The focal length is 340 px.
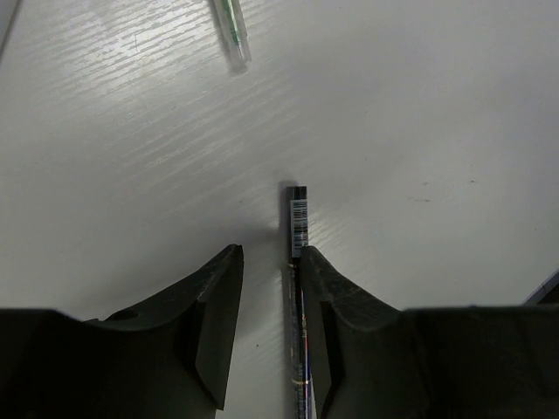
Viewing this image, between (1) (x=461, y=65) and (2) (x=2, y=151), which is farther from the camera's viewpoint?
(1) (x=461, y=65)

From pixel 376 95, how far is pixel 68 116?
0.440 ft

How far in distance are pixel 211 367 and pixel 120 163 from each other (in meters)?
0.084

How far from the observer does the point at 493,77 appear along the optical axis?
19.5cm

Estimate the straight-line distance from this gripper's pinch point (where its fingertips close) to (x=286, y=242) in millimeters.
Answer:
13

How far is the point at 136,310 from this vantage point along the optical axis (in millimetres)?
79

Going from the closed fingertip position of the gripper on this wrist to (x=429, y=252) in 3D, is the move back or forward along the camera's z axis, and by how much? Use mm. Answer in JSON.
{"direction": "forward", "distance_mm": 41}

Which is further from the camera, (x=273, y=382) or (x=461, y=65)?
(x=461, y=65)

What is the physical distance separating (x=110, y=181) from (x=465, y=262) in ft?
0.634

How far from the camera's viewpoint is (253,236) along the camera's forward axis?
15.3cm

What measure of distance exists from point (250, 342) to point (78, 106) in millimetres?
120

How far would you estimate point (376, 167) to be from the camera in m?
0.172

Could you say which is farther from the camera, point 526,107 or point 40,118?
point 526,107

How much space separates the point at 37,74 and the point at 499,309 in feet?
0.488

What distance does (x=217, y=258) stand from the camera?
12.4 cm

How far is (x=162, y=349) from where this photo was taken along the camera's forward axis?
2.27 inches

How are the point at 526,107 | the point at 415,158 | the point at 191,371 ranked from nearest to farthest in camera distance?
the point at 191,371, the point at 415,158, the point at 526,107

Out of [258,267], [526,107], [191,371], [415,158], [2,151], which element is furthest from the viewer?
[526,107]

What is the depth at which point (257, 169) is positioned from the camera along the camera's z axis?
0.494ft

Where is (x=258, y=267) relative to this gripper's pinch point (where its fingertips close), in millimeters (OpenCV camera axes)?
(-5, 8, 5)

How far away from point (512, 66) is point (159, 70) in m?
0.198

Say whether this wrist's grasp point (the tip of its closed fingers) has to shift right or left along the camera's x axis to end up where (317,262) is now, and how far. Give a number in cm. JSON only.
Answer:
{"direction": "right", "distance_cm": 1.8}

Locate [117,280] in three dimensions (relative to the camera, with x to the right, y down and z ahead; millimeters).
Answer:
(-65, 26, 135)

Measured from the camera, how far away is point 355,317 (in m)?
0.071

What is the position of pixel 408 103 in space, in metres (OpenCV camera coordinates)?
(0.065, -0.057, 0.176)

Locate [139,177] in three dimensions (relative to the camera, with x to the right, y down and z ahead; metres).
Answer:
(-0.056, -0.014, 0.134)

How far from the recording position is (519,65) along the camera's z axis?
0.201m
